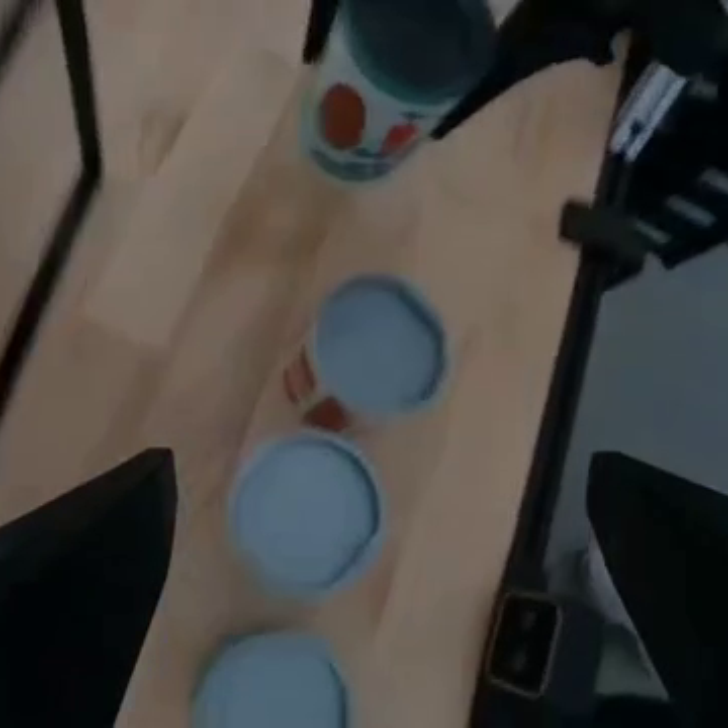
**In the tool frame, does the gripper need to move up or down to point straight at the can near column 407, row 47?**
up

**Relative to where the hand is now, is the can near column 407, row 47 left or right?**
right

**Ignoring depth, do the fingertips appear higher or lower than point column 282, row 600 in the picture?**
higher

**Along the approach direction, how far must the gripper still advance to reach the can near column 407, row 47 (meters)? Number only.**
0.188

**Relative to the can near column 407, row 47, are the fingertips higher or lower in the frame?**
lower

